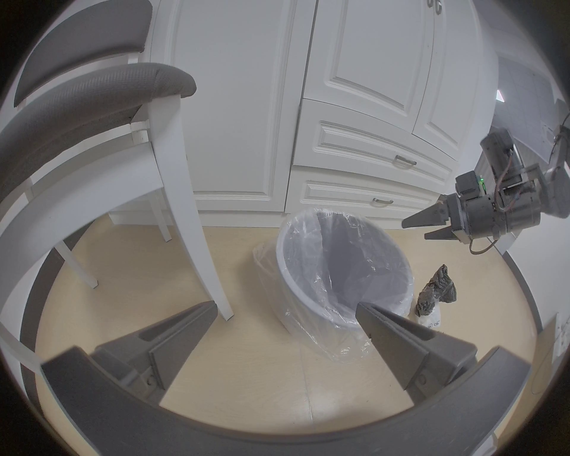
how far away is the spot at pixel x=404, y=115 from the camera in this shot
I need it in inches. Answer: It's roughly 13.3 inches from the lens.
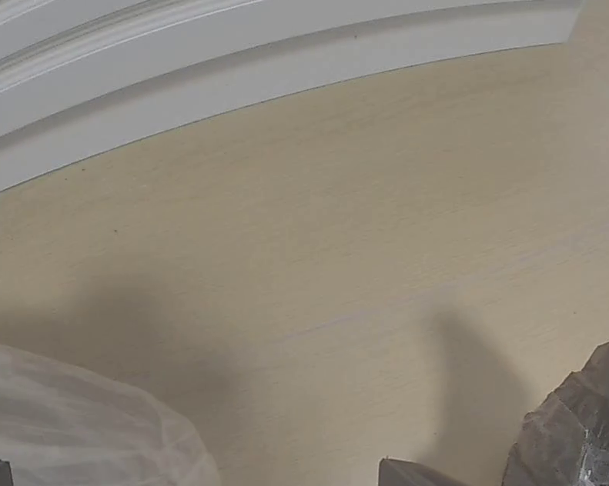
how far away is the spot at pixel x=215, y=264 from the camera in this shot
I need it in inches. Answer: It's roughly 13.4 inches from the lens.
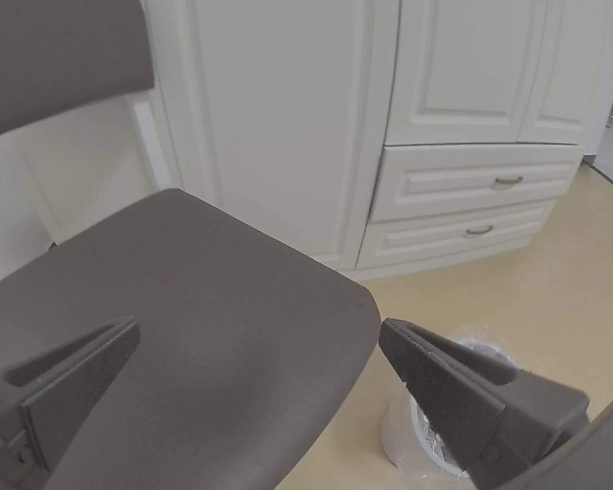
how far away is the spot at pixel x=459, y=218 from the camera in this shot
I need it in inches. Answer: It's roughly 27.8 inches from the lens.
